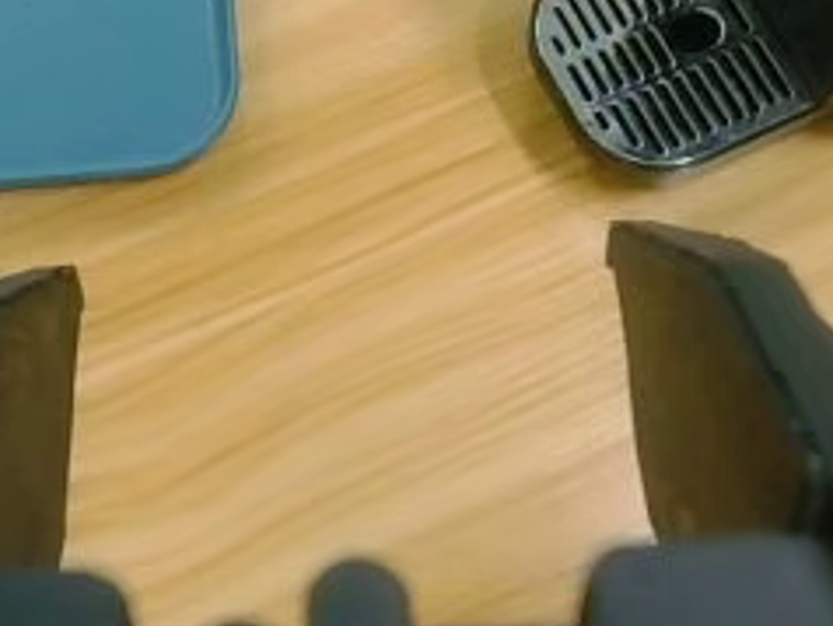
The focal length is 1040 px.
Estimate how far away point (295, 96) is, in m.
0.363
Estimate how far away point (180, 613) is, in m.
0.320
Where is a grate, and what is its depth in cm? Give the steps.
Pixel: (666, 68)
Endpoints: (575, 113), (738, 4)
Span in the image = √((738 - 575)² + (113 - 4)²) = 196 px
Actual span ≈ 6.8 cm
Depth = focal length · actual span / span in the image = 1040 · 6.8 / 196 = 36.1 cm
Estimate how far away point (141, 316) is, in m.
0.343
